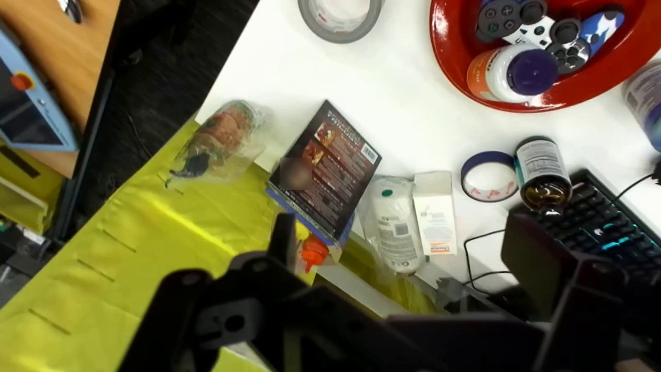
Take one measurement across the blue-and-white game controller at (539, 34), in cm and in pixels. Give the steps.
True size ≈ 13.8 cm
Edges: (477, 26), (603, 44)
Size in pixels = √((603 − 477)² + (44 − 26)²) = 127 px
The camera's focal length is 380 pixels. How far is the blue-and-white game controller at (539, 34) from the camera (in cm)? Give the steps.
Distance from the camera = focal length × true size ÷ size in pixels = 380 × 13.8 ÷ 127 = 41.3 cm
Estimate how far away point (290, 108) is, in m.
0.623
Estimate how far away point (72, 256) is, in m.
0.470
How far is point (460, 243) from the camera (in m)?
0.730
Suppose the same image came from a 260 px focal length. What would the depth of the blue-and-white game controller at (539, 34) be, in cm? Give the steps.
Distance from the camera = focal length × true size ÷ size in pixels = 260 × 13.8 ÷ 127 = 28.3 cm
